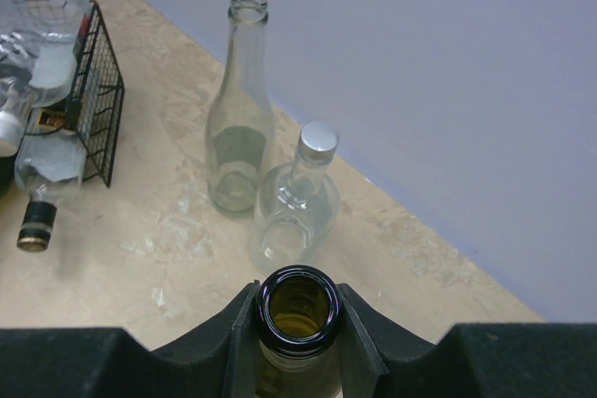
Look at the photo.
In the OpenGL convention, where the camera looks down the negative z axis, which object has the more negative z value, the gold-capped wine bottle at (296,306) or the black cap at (37,226)?
(A) the gold-capped wine bottle
(B) the black cap
(B) the black cap
If a depth image from this camera shows near things brighter, would the black cap at (37,226) appear brighter than the gold-capped wine bottle at (296,306)?
(A) yes
(B) no
(B) no
After turning this image a quarter turn clockwise, is the black cap at (37,226) below or above the gold-capped wine bottle at (296,306)?
(A) above
(B) below
(A) above
Which direction, left or right, in the image should the gold-capped wine bottle at (296,306) be carried to place it onto the black cap at (37,226)?
(A) right
(B) left
(B) left
